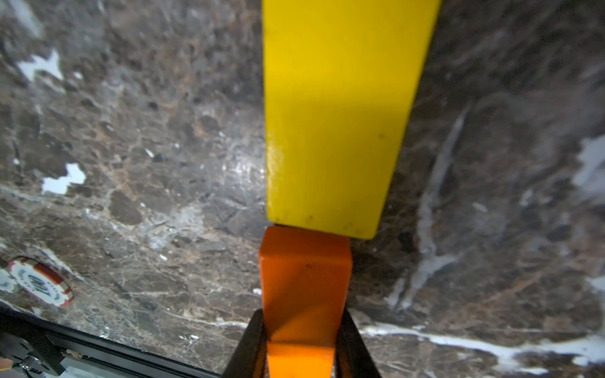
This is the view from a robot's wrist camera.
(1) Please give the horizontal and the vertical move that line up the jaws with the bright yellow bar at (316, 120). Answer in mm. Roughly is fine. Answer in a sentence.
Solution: Move 3 mm to the right and 81 mm up to align with the bright yellow bar at (316, 120).
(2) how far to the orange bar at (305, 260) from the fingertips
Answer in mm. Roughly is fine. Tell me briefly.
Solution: Looks like 44 mm.
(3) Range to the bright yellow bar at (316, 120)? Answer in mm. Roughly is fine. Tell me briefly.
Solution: 45 mm.
